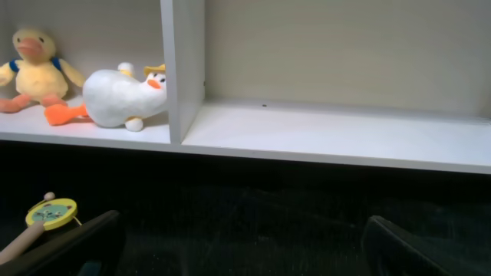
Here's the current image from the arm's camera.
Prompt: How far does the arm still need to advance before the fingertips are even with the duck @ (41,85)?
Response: The approach depth from the fingertips to the duck @ (41,85) is about 11.6 inches.

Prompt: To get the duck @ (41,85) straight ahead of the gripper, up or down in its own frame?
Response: In the end effector's frame, the vertical direction toward the duck @ (41,85) is down.

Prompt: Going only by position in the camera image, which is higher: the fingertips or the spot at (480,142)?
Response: In the camera image, the spot at (480,142) appears higher than the fingertips.

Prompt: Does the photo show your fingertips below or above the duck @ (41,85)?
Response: The fingertips appear below the duck @ (41,85) in the photo.

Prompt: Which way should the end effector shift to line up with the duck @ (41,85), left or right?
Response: The lateral correction needed for the duck @ (41,85) is to the left.

